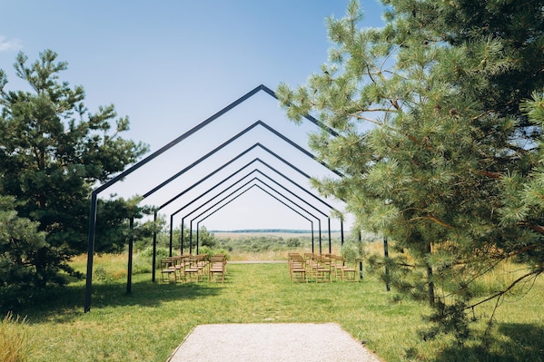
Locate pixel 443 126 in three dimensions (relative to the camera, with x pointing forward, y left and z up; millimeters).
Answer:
(2855, -1372, 435)

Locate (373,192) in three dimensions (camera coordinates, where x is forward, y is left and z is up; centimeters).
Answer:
(352, -100, -12)

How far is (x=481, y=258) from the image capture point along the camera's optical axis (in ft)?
11.0

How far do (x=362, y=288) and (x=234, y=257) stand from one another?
1853cm

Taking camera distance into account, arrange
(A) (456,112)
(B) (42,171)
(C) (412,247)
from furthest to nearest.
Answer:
(B) (42,171), (C) (412,247), (A) (456,112)

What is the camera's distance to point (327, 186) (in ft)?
13.4

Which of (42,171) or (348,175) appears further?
(42,171)

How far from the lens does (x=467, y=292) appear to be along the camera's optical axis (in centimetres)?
366

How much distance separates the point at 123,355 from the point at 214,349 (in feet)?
4.32

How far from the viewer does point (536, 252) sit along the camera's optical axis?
3540 mm

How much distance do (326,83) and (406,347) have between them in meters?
3.90

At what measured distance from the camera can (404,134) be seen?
3145 mm

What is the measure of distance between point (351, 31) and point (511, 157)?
2058mm

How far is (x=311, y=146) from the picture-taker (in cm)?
425

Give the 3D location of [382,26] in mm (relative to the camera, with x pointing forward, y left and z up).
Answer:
(4390, -1360, 1895)

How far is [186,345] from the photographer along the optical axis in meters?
5.55

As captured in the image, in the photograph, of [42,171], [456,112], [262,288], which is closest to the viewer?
[456,112]

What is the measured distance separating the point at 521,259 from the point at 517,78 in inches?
77.1

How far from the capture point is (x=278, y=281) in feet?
46.6

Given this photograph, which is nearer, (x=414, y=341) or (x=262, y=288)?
(x=414, y=341)

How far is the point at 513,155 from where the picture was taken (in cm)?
334

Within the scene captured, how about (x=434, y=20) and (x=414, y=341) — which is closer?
(x=434, y=20)

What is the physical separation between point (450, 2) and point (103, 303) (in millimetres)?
10136
